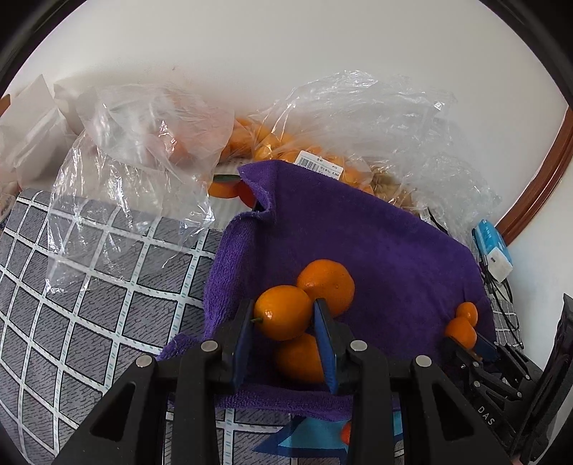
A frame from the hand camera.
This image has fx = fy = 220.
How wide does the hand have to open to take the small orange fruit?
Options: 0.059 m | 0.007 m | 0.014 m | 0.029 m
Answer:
0.029 m
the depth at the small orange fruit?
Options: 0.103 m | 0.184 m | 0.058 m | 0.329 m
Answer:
0.103 m
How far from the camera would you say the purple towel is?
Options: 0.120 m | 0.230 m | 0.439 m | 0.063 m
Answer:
0.230 m
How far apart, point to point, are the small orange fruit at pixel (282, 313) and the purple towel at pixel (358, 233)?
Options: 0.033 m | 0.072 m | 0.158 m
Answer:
0.158 m
